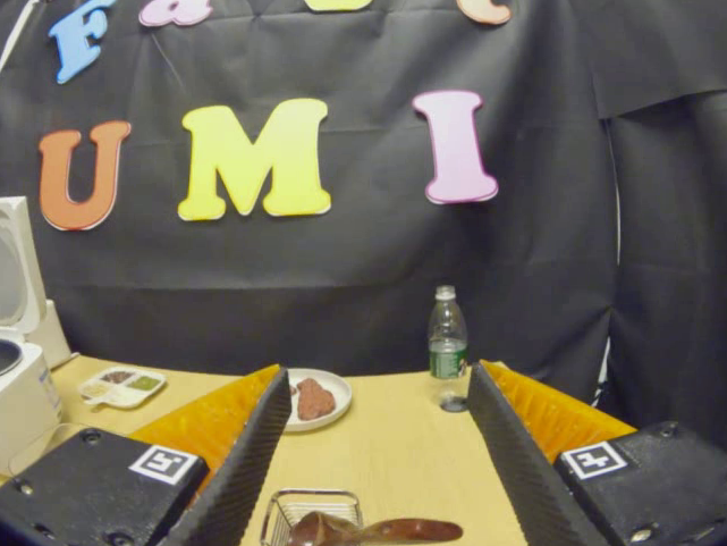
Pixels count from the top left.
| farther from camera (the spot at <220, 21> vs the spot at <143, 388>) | spot at <220, 21> |
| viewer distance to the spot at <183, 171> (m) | 0.75 |
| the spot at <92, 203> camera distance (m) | 0.71 |
